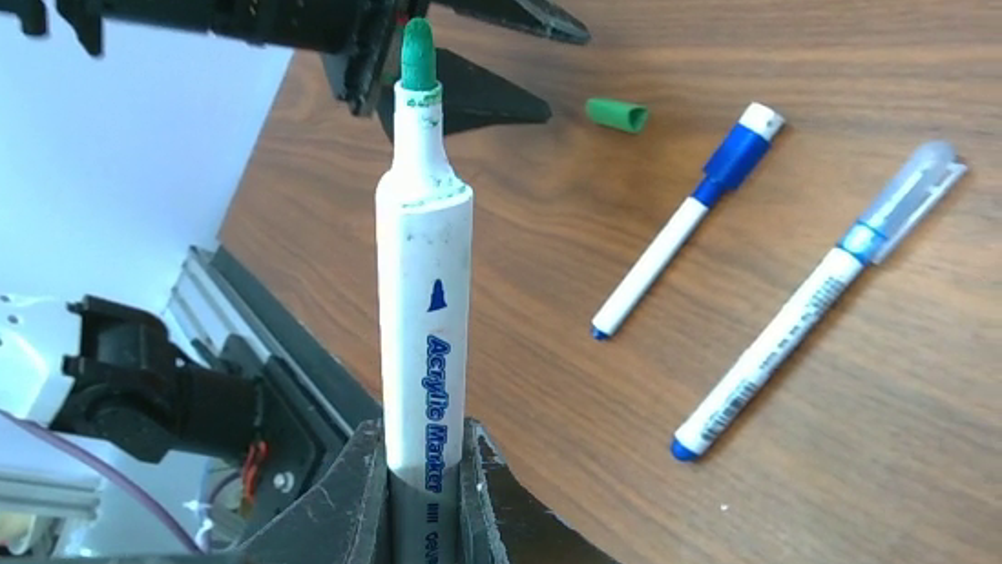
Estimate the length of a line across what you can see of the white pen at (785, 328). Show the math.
True span ≈ 13.4 cm
Endpoints: (672, 451), (952, 148)
Span in pixels = √((952 − 672)² + (451 − 148)²) = 413 px
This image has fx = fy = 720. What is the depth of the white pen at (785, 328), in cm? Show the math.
Distance = focal length × true span ÷ span in pixels = 720 × 13.4 ÷ 413 = 23.4 cm
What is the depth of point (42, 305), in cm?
43.4
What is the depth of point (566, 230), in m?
0.356
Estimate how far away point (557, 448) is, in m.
0.326
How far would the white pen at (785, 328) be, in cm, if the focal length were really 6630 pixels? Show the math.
Distance = focal length × true span ÷ span in pixels = 6630 × 13.4 ÷ 413 = 215.1 cm
